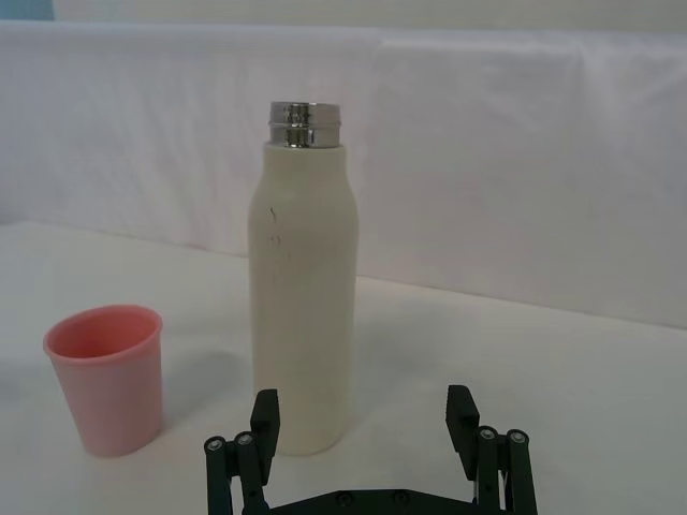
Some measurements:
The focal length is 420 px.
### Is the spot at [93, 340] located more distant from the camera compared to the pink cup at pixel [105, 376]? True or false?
true

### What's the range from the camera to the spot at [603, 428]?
0.323 m

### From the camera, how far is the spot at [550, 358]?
0.408 m

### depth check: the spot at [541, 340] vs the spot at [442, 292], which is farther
the spot at [442, 292]

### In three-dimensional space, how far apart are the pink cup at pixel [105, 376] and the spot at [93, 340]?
0.057 m

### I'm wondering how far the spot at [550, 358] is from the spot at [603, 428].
0.092 m

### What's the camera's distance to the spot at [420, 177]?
0.494 m

